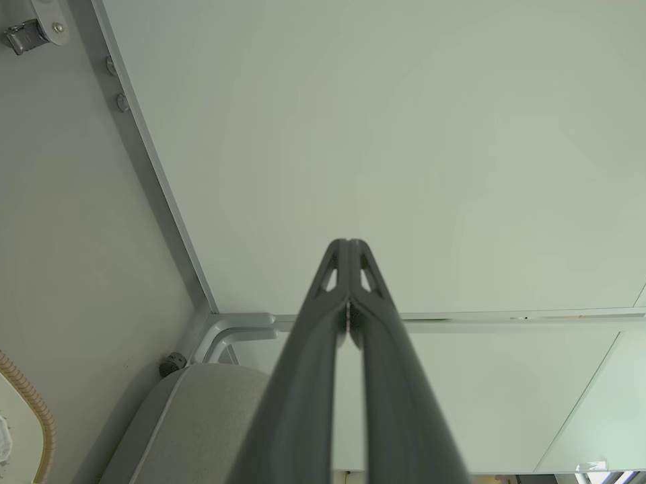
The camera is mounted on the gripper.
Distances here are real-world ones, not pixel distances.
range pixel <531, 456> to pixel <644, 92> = 1424 millimetres
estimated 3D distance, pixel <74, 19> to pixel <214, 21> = 268 millimetres
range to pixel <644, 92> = 502 millimetres
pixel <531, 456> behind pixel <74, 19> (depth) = 731 millimetres
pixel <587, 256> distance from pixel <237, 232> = 812 millimetres
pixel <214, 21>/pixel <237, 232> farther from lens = pixel <237, 232>
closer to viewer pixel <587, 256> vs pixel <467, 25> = pixel <467, 25>
